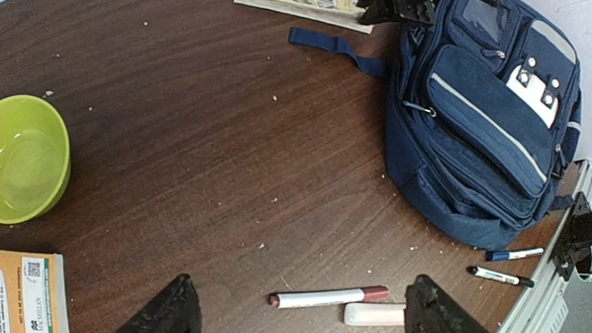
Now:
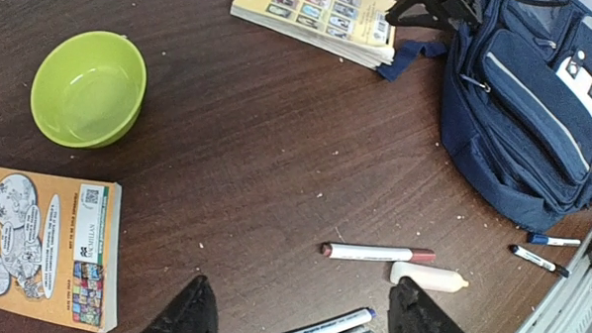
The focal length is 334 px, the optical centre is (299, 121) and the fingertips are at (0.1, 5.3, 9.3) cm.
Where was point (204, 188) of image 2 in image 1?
[143, 250]
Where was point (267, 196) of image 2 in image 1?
[208, 253]
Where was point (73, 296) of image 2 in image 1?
out of view
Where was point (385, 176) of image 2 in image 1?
[329, 218]
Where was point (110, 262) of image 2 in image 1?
out of view
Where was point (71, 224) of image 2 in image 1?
[19, 298]
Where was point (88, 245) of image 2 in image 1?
[38, 318]
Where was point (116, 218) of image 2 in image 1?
[61, 289]
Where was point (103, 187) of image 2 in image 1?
[43, 259]
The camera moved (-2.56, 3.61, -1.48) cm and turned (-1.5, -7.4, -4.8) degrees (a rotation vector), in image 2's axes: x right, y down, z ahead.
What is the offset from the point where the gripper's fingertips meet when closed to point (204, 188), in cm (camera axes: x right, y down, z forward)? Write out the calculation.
In image 1: (143, 250)
Lens distortion: too large to triangulate
Depth: about 29.5 cm
Right of the camera: about -8.8 cm
Down from the camera: about 6.1 cm
Offset = (right, down, depth) - fingertips = (-8.8, 6.1, 29.5) - (0.1, 5.3, 9.3) = (-8.9, 0.8, 20.2) cm
If I closed now, would that point be between the fingertips? no
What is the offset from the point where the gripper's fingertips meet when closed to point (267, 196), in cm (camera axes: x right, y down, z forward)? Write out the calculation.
In image 1: (208, 253)
Lens distortion: too large to triangulate
Depth: about 30.6 cm
Right of the camera = (x - centre x) * depth / focal length = (267 - 299) * 30.6 / 334 = -2.9 cm
Down from the camera = (y - centre y) * depth / focal length = (196 - 121) * 30.6 / 334 = 6.9 cm
Offset = (right, down, depth) - fingertips = (-2.9, 6.9, 30.6) - (0.1, 5.3, 9.3) = (-3.0, 1.6, 21.3) cm
If I closed now, would that point be between the fingertips? no
